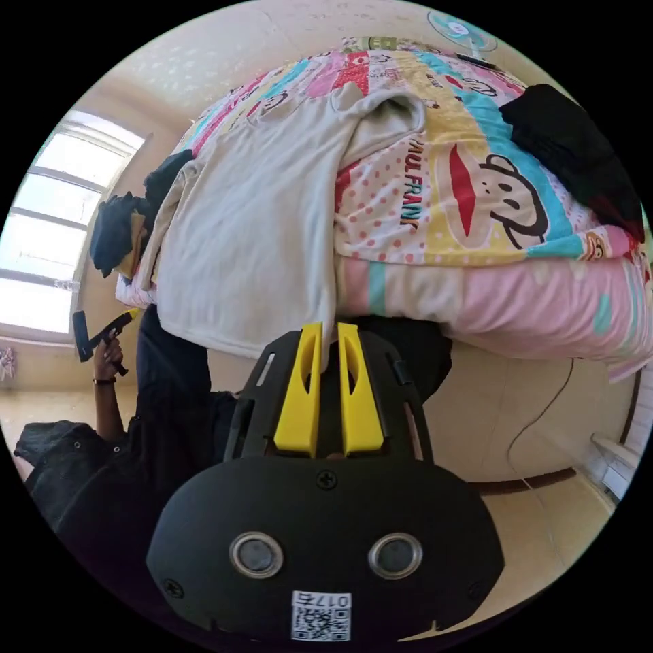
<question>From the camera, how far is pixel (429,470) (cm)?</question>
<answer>approximately 4.4 cm</answer>
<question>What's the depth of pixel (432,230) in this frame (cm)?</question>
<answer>approximately 17.2 cm</answer>
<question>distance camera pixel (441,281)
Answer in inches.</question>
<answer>approximately 7.1 in</answer>
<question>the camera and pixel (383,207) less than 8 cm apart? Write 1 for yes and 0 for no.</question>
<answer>0</answer>
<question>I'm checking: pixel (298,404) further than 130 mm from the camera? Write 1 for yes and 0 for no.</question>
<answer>0</answer>
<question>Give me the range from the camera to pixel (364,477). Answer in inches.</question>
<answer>approximately 1.7 in</answer>
